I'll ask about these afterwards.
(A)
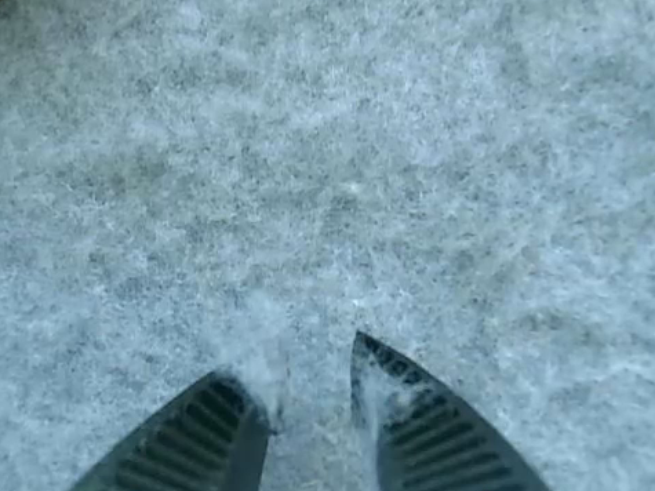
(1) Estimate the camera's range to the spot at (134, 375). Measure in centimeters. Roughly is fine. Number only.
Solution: 13
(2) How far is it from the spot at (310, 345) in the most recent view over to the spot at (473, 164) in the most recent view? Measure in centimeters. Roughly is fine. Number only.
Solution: 5
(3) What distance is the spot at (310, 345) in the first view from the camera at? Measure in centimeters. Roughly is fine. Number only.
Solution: 13
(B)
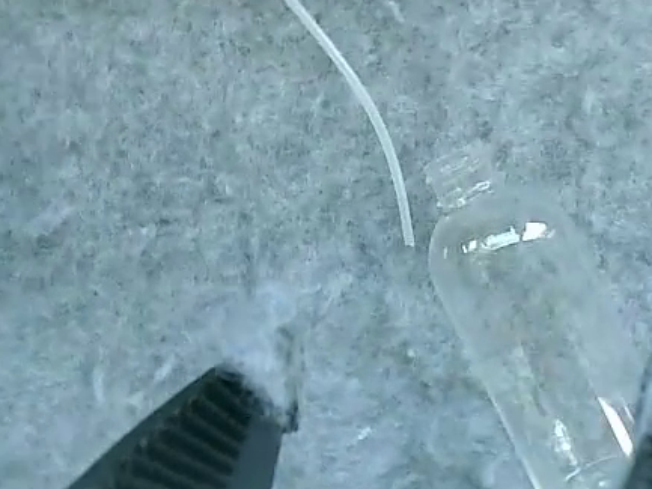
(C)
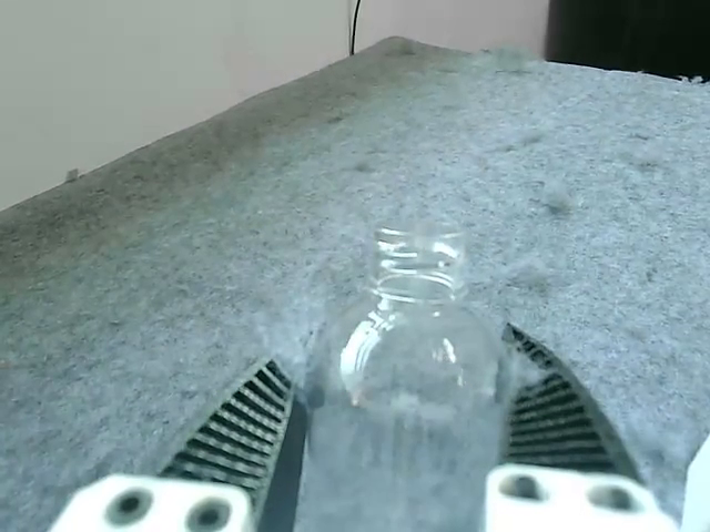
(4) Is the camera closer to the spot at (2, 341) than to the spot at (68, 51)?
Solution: yes
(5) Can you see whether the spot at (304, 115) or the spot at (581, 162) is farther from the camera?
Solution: spot at (304, 115)
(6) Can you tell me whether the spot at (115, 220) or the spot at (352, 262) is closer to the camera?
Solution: spot at (352, 262)
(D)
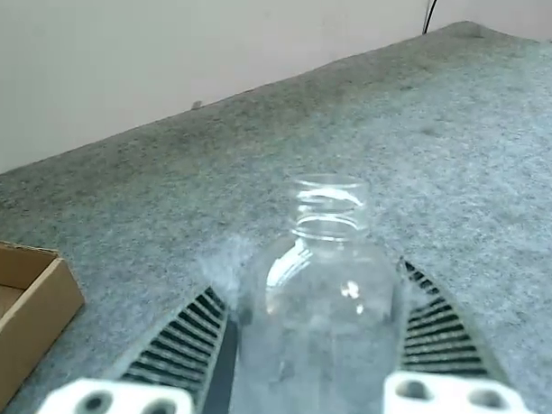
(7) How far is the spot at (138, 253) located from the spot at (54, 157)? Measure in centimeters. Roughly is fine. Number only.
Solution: 19
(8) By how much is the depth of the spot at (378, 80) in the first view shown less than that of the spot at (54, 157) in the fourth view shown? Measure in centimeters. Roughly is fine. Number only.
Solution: 28
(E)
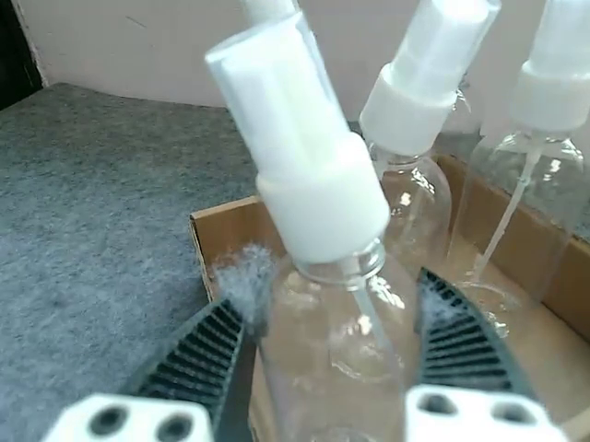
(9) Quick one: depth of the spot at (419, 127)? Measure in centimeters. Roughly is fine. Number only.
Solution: 12
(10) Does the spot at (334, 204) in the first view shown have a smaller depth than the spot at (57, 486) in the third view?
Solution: yes
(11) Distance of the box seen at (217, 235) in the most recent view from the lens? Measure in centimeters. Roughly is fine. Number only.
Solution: 21
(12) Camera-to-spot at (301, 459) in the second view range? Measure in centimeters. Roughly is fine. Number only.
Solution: 21
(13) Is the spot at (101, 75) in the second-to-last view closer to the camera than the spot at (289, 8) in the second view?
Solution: no
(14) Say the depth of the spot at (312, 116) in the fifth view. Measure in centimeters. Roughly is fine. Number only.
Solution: 8
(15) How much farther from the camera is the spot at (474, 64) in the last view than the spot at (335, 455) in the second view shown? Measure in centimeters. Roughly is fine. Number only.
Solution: 11
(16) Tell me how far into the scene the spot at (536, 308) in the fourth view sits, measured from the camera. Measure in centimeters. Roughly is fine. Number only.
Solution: 24
